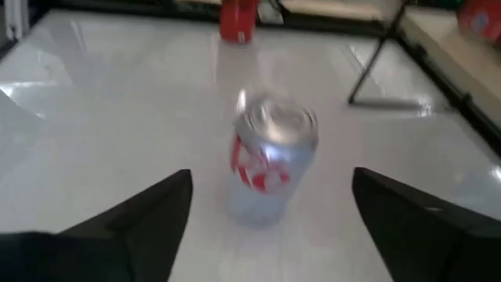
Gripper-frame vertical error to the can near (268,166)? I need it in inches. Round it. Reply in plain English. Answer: The up/down offset of the can near (268,166) from the tool axis, in the gripper's frame, is 1 inch down.
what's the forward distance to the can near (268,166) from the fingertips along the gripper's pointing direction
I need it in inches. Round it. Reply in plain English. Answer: Along the gripper's pointing direction, the can near (268,166) lies ahead of the fingertips by 3 inches.
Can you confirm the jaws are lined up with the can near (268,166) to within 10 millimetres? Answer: No
